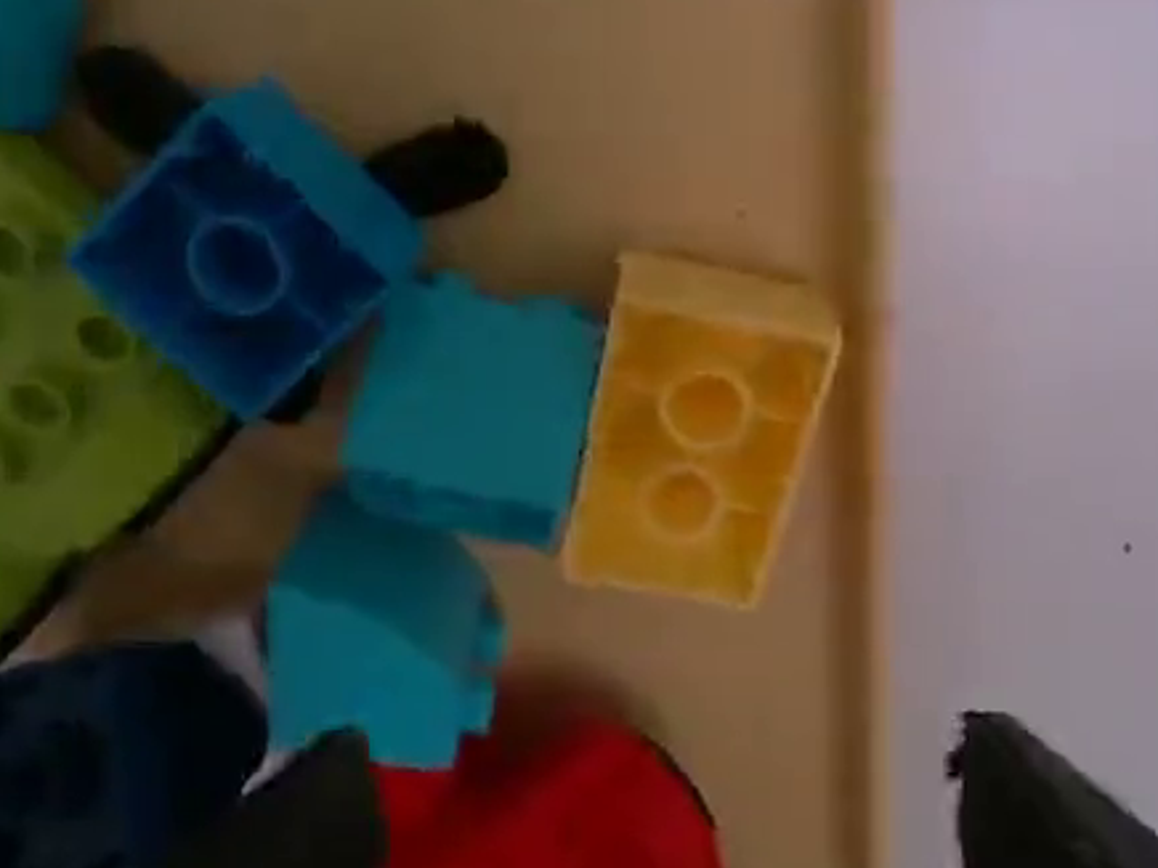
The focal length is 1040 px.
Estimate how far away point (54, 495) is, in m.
0.15
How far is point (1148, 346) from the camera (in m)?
0.17
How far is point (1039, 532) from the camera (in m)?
0.19
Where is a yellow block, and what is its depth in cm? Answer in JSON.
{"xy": [699, 431], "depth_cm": 15.1}
